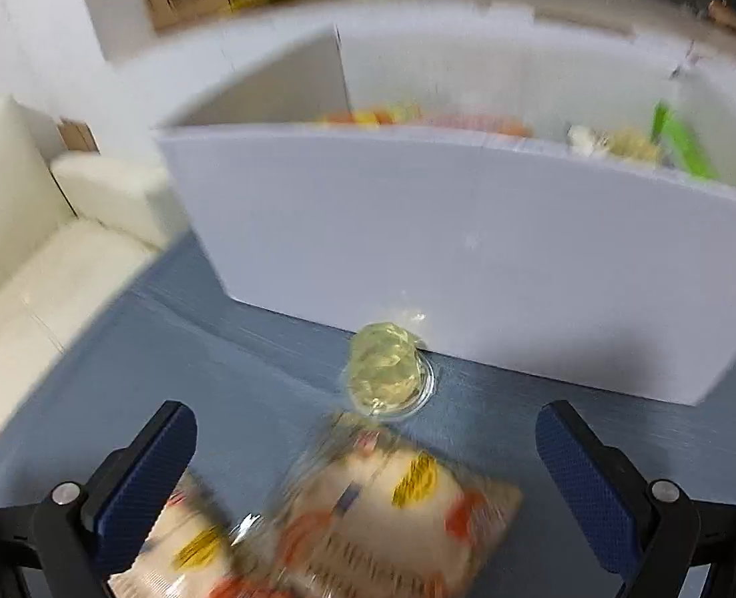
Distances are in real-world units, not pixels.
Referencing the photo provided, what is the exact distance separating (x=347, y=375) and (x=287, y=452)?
49mm

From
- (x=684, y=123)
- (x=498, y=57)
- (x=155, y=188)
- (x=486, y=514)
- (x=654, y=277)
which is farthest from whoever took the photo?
(x=155, y=188)

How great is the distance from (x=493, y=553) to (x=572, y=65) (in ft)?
0.973

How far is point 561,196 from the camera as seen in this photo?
10.9cm

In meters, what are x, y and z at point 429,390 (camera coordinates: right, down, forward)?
(0.029, 0.043, 0.189)

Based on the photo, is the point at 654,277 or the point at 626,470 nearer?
the point at 626,470

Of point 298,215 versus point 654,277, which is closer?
point 654,277

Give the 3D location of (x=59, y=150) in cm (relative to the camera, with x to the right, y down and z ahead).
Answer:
(-93.8, -44.5, 92.8)

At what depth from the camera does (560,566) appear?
0.124m

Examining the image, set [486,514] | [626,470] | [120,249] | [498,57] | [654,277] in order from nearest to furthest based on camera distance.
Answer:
1. [626,470]
2. [654,277]
3. [486,514]
4. [498,57]
5. [120,249]

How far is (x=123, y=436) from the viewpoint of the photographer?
0.621 ft

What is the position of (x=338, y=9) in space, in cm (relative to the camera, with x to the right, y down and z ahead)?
(-2.8, -29.0, 33.8)

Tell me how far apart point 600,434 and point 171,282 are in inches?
11.00

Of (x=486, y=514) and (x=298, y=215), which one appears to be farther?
(x=298, y=215)

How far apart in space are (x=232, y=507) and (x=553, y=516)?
13.9cm

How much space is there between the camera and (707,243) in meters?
0.095

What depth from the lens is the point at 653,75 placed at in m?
0.203

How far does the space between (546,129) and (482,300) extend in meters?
0.195

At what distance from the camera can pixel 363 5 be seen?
1.077ft

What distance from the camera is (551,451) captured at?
9.8 centimetres

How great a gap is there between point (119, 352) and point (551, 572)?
0.880 feet

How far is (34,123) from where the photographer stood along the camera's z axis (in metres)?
0.842

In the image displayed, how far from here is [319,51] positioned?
0.272 meters
